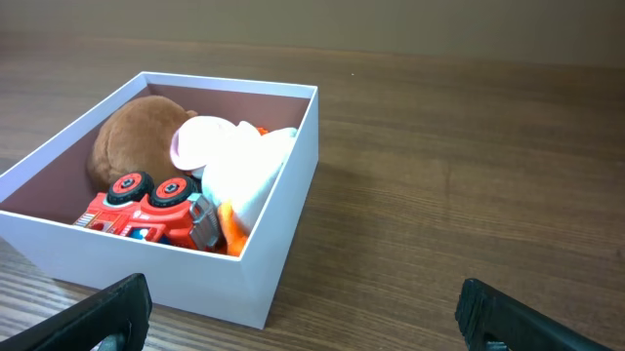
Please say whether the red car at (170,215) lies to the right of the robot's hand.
No
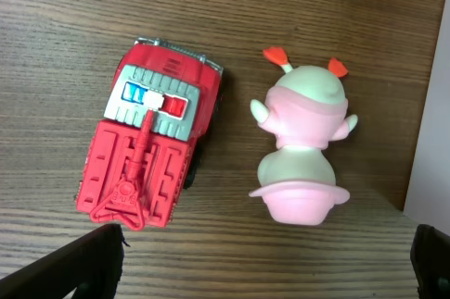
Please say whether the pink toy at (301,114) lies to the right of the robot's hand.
Yes
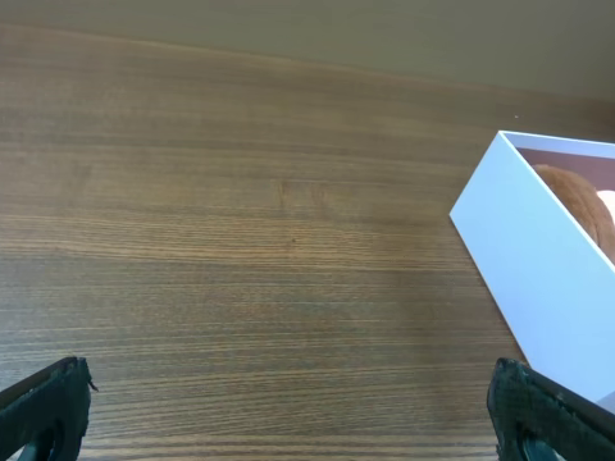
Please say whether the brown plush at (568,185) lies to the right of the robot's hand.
Yes
